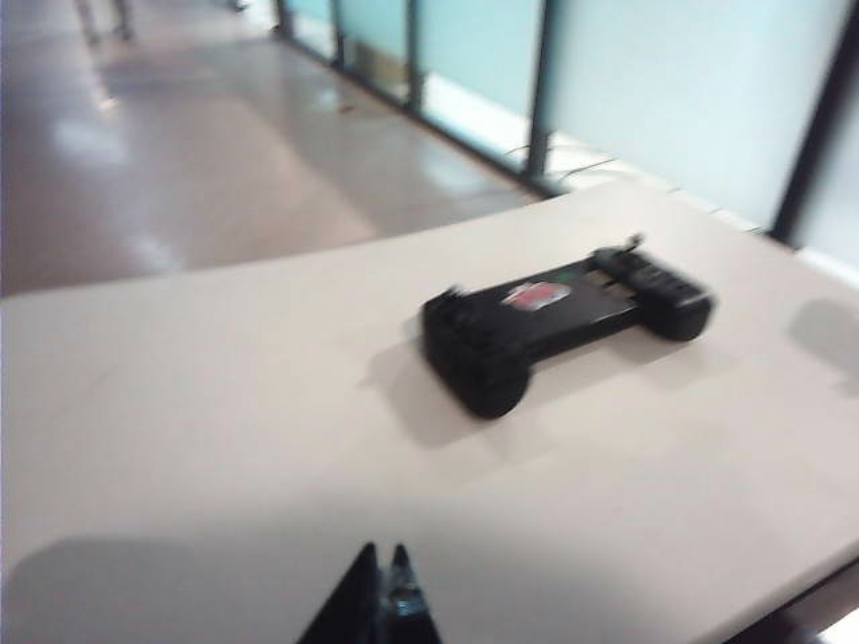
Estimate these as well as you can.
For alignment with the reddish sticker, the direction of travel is right.
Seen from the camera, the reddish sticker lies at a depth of 48 centimetres.
